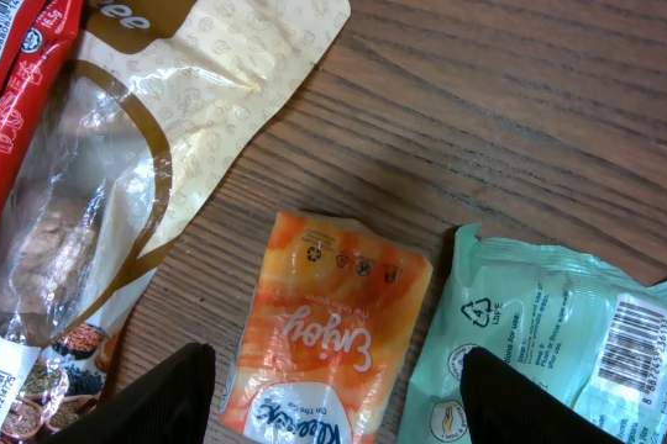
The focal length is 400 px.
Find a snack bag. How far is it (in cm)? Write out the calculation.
Location: (341, 279)
Opposite edges: (250, 313), (401, 361)
Size in pixels = sqrt((401 - 250)^2 + (361 - 313)^2) = 158 px
Actual size ≈ 5.0 cm
Distance = focal length * actual size / size in pixels = 400 * 5.0 / 158 = 12.7 cm
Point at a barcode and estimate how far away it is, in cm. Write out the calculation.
Location: (635, 345)
Opposite edges: (626, 386), (649, 304)
Size in pixels = sqrt((649 - 626)^2 + (386 - 304)^2) = 85 px
Actual size ≈ 2.5 cm
Distance = focal length * actual size / size in pixels = 400 * 2.5 / 85 = 11.8 cm
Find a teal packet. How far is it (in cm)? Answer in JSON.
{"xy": [599, 334], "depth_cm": 11.9}
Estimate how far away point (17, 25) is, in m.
0.122
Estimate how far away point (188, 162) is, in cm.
14.2
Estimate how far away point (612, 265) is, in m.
0.132
